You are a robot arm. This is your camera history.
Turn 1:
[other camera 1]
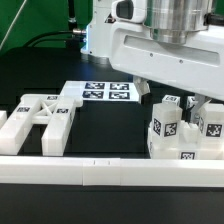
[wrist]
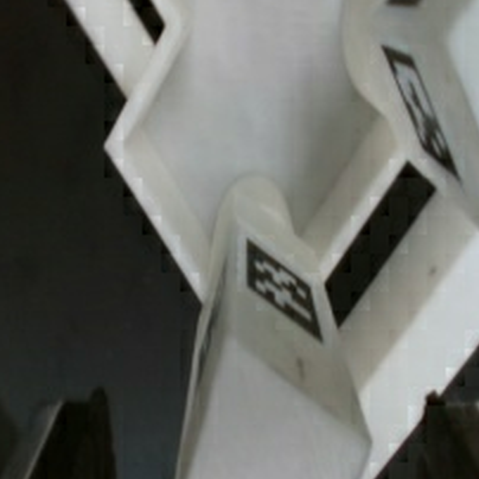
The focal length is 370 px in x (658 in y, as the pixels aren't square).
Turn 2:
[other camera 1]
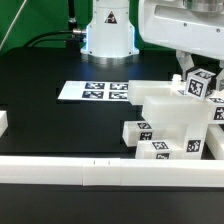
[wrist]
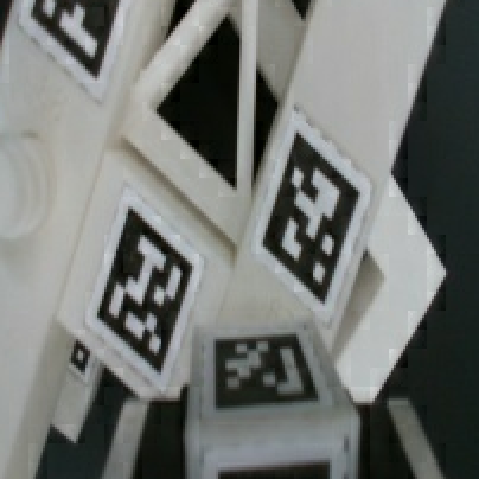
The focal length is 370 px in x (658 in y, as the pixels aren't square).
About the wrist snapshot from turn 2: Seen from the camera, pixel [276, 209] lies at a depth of one hundred seven millimetres.
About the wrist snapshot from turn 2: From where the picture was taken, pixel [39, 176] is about one hundred millimetres away.
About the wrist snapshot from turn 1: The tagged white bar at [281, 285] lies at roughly ninety-six millimetres from the camera.
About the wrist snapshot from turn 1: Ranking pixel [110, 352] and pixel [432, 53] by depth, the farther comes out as pixel [110, 352].
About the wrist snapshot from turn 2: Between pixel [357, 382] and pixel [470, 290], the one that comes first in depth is pixel [357, 382].
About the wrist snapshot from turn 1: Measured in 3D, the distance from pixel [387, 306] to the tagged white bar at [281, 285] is seventy-one millimetres.
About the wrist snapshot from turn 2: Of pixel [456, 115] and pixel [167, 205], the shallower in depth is pixel [167, 205].
